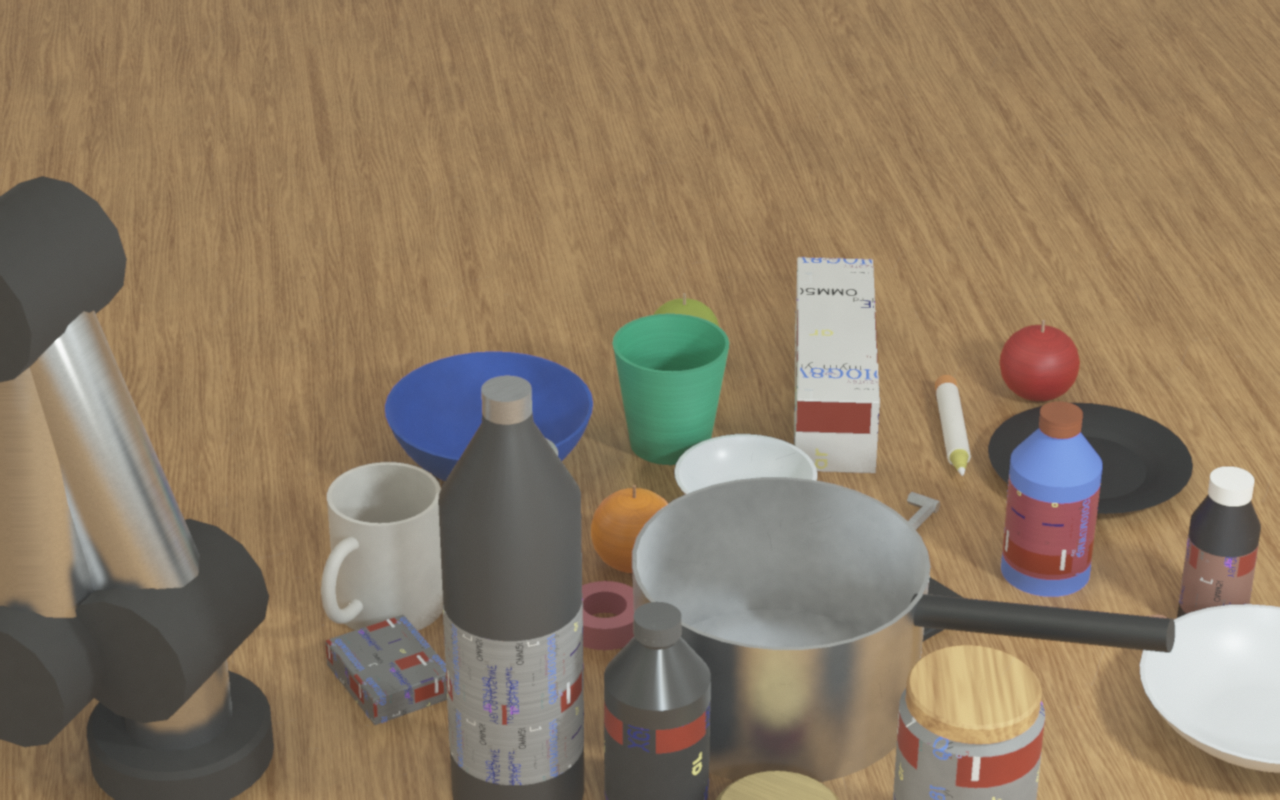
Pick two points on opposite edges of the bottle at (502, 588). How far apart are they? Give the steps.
True size ≈ 8.6 cm
Edges: (442, 590), (581, 587)
Size in pixels = √((581 − 442)² + (590 − 587)²) = 139 px
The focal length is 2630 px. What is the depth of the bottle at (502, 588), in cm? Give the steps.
Depth = focal length × true size / size in pixels = 2630 × 8.6 / 139 = 162.7 cm
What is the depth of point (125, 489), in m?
1.635
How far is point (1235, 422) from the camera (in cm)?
212.3
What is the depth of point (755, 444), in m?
2.052
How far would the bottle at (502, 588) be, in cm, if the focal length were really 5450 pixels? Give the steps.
Depth = focal length × true size / size in pixels = 5450 × 8.6 / 139 = 337.2 cm
